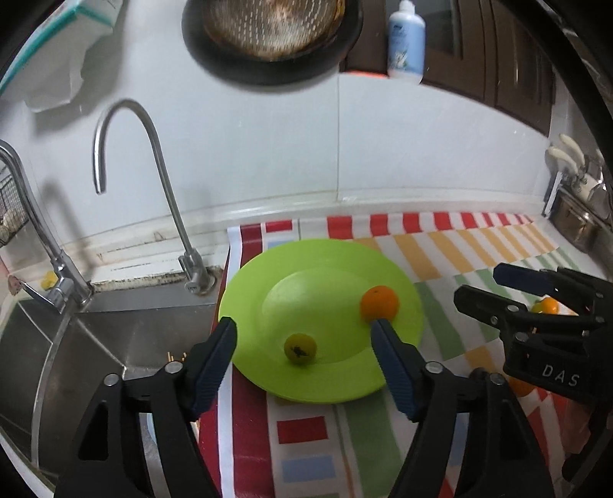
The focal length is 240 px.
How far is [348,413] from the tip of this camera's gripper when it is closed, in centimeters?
11.2

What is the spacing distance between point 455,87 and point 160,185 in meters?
0.58

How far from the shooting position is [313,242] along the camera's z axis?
1.065 feet

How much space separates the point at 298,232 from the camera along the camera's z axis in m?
0.36

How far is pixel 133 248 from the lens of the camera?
343 millimetres

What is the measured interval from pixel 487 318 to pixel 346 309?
0.540 feet

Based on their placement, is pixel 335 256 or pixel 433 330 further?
pixel 335 256

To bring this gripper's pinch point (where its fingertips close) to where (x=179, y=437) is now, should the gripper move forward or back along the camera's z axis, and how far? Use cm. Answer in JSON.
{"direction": "back", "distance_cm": 8.7}

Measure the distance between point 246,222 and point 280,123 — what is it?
0.16 metres

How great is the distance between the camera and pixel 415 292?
248 millimetres

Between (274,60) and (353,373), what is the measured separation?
1.114ft

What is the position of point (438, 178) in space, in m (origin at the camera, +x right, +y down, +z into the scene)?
(0.251, -0.152, 0.368)

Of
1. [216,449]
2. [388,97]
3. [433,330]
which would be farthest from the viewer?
[388,97]

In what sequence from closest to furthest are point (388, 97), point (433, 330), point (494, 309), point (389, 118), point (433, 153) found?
1. point (494, 309)
2. point (433, 330)
3. point (388, 97)
4. point (389, 118)
5. point (433, 153)

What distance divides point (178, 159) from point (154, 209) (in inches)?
3.86

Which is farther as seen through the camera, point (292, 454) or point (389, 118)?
point (389, 118)

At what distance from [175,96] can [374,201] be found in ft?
1.14

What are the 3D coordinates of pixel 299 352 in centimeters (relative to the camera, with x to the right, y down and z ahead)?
(-0.4, 8.0, 19.4)

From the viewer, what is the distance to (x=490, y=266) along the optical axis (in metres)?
0.30

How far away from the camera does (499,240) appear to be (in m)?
0.35

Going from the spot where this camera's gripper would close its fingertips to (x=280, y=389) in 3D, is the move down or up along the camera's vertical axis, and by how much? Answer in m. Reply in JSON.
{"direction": "down", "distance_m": 0.073}

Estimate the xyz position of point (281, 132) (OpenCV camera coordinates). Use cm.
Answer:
(-3.1, -17.6, 29.0)

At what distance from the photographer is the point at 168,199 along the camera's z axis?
0.23 m

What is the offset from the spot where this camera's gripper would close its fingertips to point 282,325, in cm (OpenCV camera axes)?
(-2.2, 3.4, 11.1)

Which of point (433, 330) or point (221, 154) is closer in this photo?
point (433, 330)

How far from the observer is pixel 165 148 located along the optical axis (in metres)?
0.27

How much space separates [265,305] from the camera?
0.26 meters
